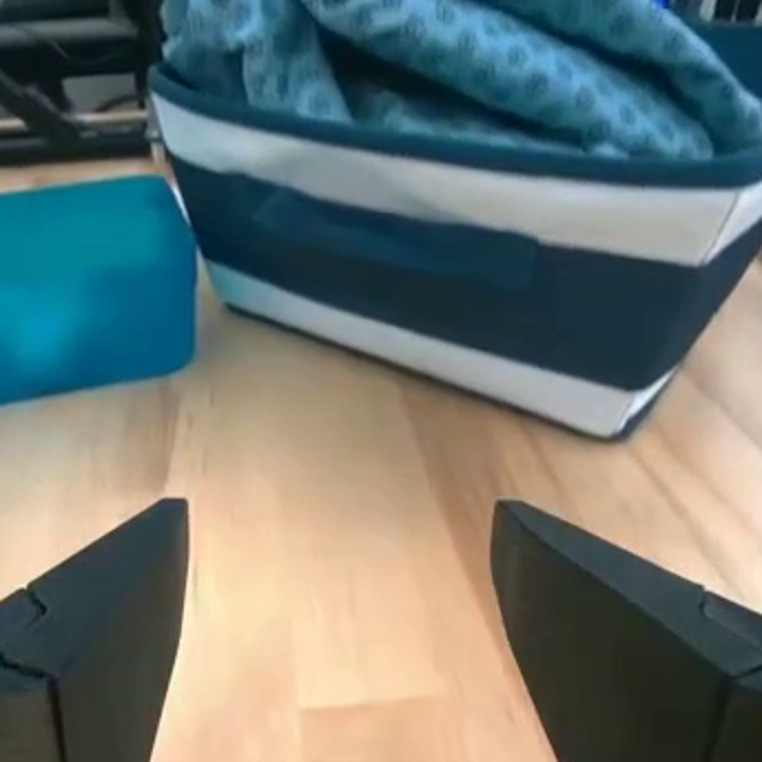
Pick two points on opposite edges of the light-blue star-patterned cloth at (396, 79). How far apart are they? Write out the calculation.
Actual span ≈ 24.3 cm
Endpoints: (187, 79), (736, 79)
Span in the image = 736 - 187 = 549 px
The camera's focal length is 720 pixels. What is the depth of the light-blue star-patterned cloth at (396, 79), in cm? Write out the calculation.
Distance from the camera = focal length · actual span / span in the image = 720 · 24.3 / 549 = 31.9 cm
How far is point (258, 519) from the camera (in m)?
0.29
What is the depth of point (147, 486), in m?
0.31
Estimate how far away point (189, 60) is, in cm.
30.7
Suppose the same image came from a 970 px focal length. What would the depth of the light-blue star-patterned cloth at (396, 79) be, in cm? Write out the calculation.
Distance from the camera = focal length · actual span / span in the image = 970 · 24.3 / 549 = 42.9 cm
